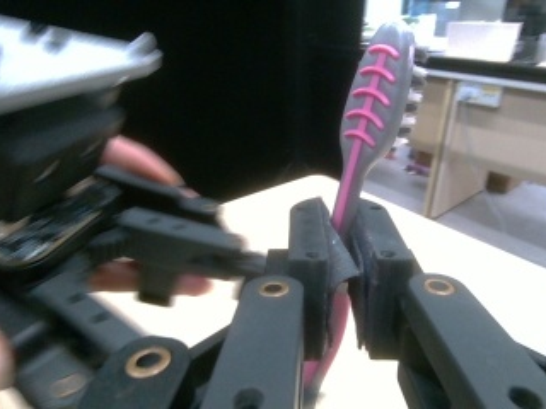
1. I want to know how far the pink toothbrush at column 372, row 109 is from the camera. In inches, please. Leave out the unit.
3.5
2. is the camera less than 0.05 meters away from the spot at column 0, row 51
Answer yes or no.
No.
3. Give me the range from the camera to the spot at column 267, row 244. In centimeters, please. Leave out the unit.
48.2
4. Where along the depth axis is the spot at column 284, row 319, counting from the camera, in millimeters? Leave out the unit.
62
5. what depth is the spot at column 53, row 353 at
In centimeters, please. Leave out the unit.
10.3
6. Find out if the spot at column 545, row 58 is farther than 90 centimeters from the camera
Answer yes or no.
Yes.
